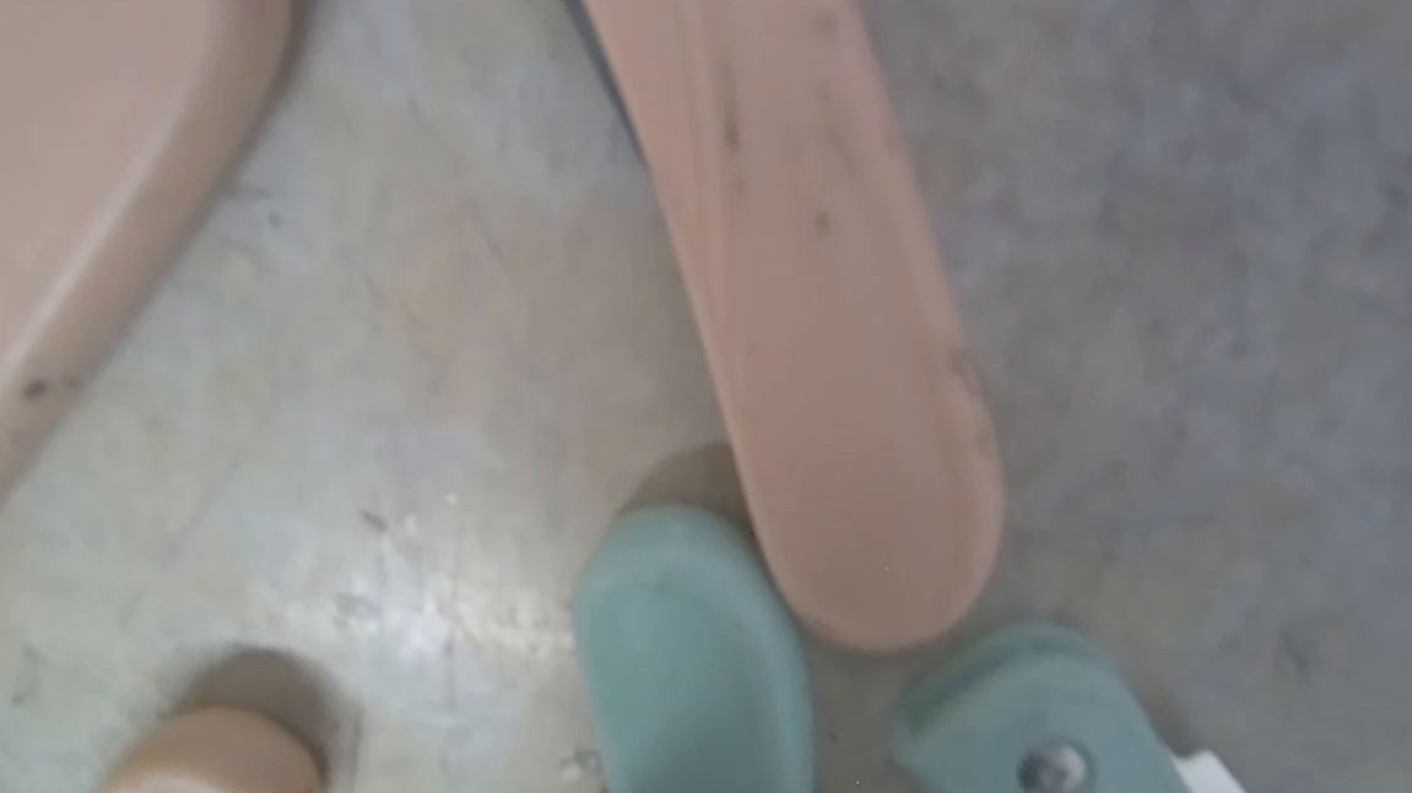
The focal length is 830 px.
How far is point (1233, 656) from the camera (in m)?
0.084
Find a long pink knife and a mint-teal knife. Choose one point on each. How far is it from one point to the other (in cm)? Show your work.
Long pink knife: at (730, 121), depth: about 6.7 cm
Mint-teal knife: at (698, 716), depth: about 7.8 cm
Difference in the image plane: about 4.9 cm
Depth difference = 7.8 - 6.7 = 1.1 cm
Total distance = sqrt(difference in the image plane^2 + depth difference^2) = sqrt(4.9^2 + 1.1^2) = 5.0 cm
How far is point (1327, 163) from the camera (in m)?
0.071
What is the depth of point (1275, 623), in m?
0.083
